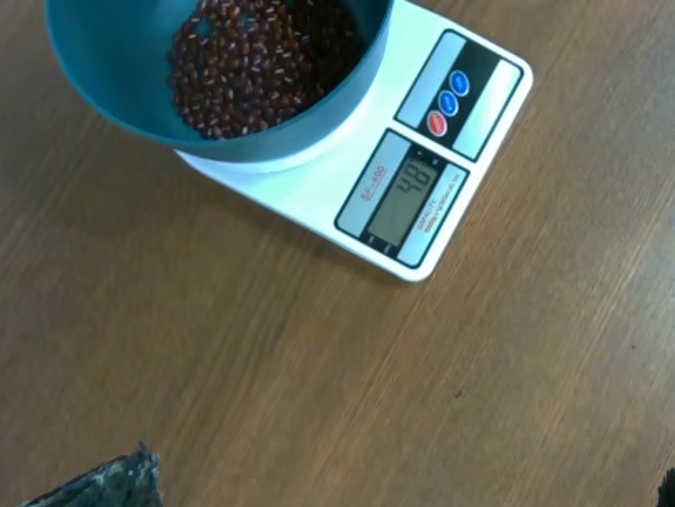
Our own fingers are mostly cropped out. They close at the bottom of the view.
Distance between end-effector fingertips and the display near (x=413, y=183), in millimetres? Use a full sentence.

From the end effector fingertips to the display near (x=413, y=183) it is 244 mm.

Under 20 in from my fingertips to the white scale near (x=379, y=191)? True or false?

True

